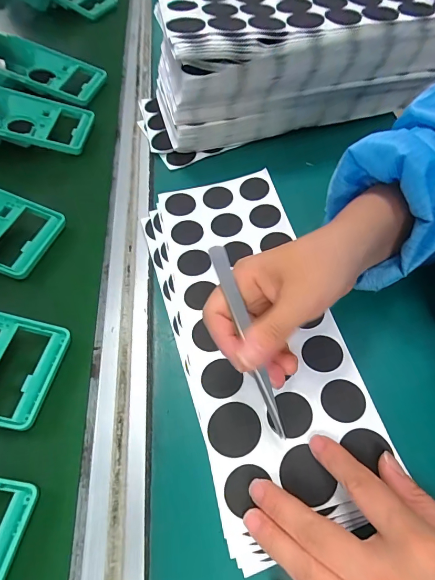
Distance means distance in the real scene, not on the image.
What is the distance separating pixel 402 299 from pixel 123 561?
258 mm

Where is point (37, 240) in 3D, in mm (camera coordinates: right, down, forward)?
(-169, -45, 352)

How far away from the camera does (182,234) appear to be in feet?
1.093

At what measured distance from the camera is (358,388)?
0.232 m

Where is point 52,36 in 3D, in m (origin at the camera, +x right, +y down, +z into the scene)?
(-0.295, -0.456, 0.699)

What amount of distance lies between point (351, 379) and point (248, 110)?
0.966ft

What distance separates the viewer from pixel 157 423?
241 millimetres

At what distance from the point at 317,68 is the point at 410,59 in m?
0.104

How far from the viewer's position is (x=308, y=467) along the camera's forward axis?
206 mm

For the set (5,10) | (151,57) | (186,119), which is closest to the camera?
(186,119)

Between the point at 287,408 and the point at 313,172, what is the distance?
0.267 metres

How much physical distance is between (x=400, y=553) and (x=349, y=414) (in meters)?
0.089

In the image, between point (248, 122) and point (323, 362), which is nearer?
point (323, 362)

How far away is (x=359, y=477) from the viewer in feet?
0.575

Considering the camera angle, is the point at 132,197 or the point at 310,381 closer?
the point at 310,381

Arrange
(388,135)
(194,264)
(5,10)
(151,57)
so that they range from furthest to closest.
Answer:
(5,10), (151,57), (194,264), (388,135)

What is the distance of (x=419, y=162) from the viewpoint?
20.8 cm

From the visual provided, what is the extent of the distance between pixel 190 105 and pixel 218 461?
32.4cm

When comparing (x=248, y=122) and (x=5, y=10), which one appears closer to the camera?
(x=248, y=122)

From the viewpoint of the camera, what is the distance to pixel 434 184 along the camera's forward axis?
222 mm

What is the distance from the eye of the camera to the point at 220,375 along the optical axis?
248 mm

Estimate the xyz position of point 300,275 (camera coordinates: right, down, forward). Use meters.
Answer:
(0.050, -0.008, 0.207)

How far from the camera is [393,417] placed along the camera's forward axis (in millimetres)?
233
